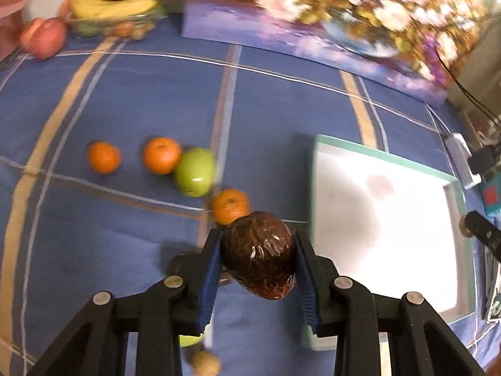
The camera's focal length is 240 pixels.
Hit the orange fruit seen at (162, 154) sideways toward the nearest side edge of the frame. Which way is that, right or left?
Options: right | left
left
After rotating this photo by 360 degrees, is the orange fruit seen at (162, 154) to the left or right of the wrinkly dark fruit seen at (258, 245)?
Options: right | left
left
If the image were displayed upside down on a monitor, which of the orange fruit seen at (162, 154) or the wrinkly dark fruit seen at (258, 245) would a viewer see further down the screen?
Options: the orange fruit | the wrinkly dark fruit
the orange fruit
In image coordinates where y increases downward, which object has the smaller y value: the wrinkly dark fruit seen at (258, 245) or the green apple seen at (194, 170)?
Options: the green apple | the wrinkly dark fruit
the green apple
